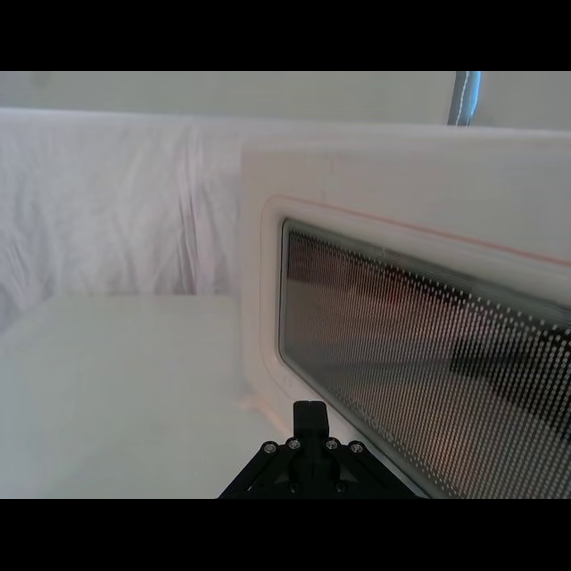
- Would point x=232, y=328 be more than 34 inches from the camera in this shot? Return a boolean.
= false
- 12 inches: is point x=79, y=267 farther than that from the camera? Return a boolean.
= true
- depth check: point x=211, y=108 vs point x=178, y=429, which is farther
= point x=211, y=108
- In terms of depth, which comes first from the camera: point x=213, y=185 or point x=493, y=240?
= point x=493, y=240
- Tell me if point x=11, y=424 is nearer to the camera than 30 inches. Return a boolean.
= true
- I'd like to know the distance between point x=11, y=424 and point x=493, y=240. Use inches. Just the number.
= 16.9
